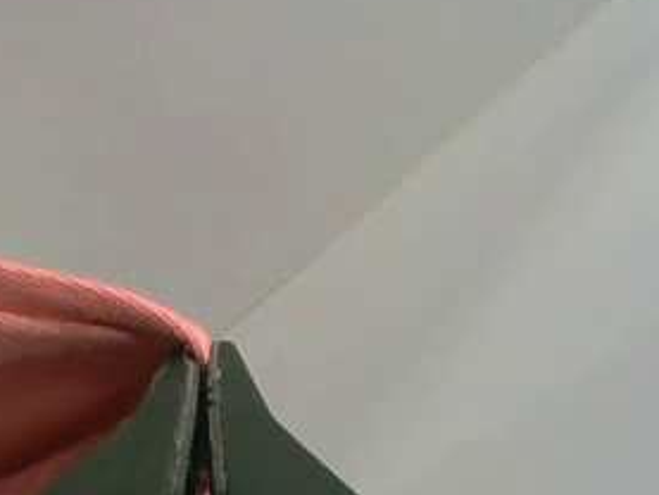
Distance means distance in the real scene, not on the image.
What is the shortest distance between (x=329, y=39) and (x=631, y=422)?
327mm

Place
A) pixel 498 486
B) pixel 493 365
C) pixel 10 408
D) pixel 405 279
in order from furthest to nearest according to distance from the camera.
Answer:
pixel 405 279 > pixel 493 365 > pixel 498 486 > pixel 10 408

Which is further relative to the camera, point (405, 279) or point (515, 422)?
point (405, 279)

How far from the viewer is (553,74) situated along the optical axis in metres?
0.644

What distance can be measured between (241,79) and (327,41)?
2.52 inches

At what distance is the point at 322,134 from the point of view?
67.9 centimetres

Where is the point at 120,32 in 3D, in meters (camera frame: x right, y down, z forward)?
(-0.141, -0.145, 0.619)

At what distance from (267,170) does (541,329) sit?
0.843ft

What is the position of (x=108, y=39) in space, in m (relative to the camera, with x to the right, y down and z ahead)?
(-0.150, -0.141, 0.620)

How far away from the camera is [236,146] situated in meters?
0.675

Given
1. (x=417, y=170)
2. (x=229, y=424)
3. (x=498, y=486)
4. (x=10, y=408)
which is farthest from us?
(x=417, y=170)

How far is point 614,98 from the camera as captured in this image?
0.584 metres

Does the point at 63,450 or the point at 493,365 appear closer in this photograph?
the point at 63,450

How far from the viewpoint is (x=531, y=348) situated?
50.9 centimetres

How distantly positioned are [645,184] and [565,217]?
4.9 cm

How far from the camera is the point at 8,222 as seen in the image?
68.8 cm

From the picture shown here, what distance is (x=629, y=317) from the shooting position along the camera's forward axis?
18.70 inches

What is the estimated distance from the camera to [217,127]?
66.5 centimetres

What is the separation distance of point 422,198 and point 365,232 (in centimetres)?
5.4

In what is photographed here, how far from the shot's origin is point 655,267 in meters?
0.482

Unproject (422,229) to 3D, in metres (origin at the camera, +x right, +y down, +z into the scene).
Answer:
(0.061, -0.012, 0.647)

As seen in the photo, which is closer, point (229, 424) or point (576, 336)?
point (229, 424)

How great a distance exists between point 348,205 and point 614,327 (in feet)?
0.905
